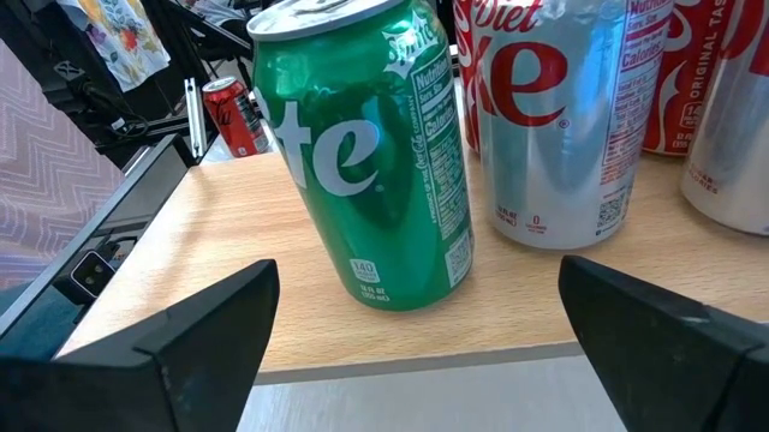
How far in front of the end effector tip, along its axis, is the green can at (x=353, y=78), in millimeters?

18 millimeters forward.

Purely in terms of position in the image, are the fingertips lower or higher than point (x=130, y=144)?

In the image, the fingertips appear lower than point (x=130, y=144).

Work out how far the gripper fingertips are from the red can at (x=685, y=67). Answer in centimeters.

16.7 centimeters away.

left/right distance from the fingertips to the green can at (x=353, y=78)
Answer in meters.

Probably 0.019 meters to the left.

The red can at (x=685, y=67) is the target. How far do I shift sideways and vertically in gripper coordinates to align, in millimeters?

Shift 127 millimeters to the right and 56 millimeters up.

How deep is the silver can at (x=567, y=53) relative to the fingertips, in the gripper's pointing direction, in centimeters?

3.8 centimeters in the pointing direction.

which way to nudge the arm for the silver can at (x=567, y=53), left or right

For the silver can at (x=567, y=53), it's right.

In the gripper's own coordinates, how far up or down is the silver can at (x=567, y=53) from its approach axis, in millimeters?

It's 60 millimeters up in the gripper's frame.

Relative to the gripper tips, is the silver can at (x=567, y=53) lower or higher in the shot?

In the shot, the silver can at (x=567, y=53) appears higher than the gripper tips.

